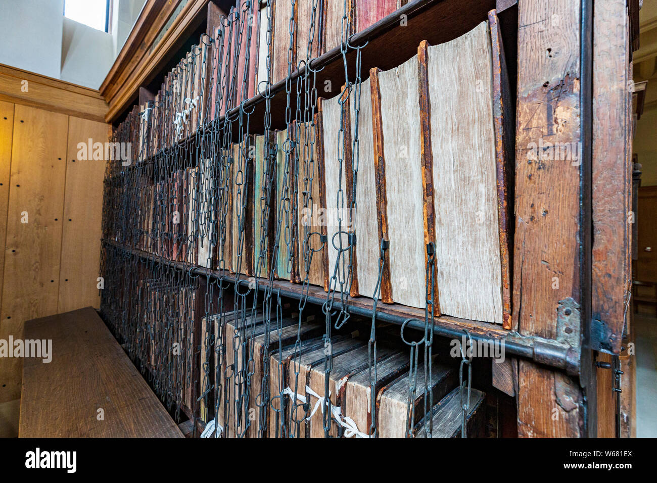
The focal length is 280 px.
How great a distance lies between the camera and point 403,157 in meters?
0.44

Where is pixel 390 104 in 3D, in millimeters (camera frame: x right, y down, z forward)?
(102, -224, 452)

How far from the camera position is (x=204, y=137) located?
0.89 metres

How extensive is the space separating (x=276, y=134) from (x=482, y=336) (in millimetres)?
602

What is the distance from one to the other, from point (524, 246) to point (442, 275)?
0.11m

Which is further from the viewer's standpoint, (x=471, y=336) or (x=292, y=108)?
(x=292, y=108)

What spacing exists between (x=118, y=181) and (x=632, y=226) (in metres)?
2.52

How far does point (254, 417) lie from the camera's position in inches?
26.2

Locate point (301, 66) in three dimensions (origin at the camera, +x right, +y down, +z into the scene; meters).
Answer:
(-0.06, -0.37, 0.58)

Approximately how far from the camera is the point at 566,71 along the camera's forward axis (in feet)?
1.05

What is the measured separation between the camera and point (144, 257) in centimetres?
136

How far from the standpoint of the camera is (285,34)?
0.64 metres

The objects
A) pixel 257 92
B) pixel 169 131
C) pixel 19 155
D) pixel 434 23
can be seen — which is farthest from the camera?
pixel 19 155

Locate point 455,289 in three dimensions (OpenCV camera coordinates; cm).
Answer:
(18, 7, 39)

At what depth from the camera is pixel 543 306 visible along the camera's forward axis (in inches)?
13.1

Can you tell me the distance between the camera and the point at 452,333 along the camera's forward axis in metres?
0.39

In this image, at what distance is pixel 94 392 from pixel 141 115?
1358 millimetres

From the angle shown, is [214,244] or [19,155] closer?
[214,244]

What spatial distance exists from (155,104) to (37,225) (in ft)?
4.32

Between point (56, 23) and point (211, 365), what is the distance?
8.79ft

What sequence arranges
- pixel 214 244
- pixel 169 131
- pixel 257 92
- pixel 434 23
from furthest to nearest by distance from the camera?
pixel 169 131, pixel 214 244, pixel 257 92, pixel 434 23

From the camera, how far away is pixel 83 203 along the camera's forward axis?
2.06 metres
